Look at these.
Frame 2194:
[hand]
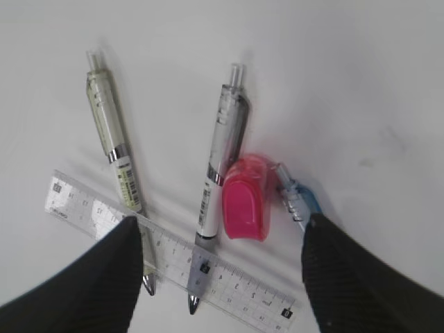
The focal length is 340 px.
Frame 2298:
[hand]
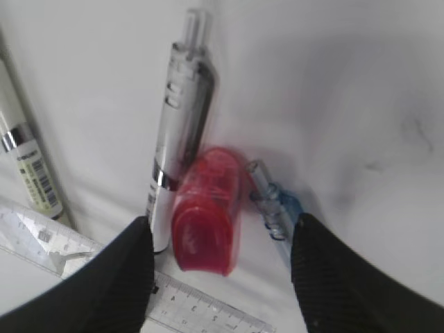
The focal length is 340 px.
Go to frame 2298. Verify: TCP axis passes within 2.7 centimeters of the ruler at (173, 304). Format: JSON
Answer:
{"estimate": false}
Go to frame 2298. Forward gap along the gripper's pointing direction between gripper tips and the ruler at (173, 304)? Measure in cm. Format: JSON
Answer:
{"estimate_cm": 0.9}
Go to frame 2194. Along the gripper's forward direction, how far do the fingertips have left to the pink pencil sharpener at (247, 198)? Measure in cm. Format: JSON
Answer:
{"estimate_cm": 2.8}
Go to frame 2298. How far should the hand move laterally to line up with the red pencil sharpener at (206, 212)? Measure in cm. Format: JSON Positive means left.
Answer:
{"left_cm": 0.4}
